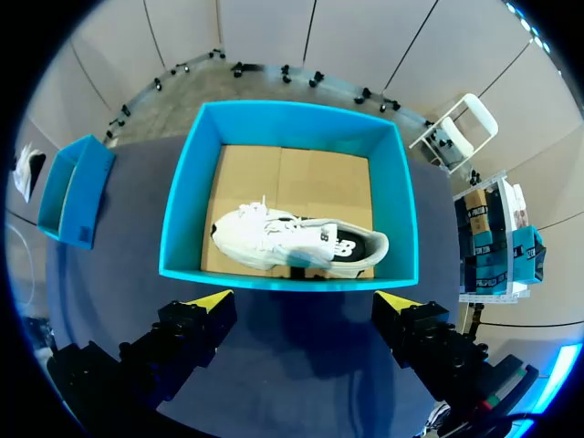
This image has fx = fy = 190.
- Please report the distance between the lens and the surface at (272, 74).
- The camera is 151.2 cm from the surface at (272, 74).
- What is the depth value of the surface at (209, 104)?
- Depth: 26.7 cm.
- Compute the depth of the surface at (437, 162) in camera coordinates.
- 148.0 cm.
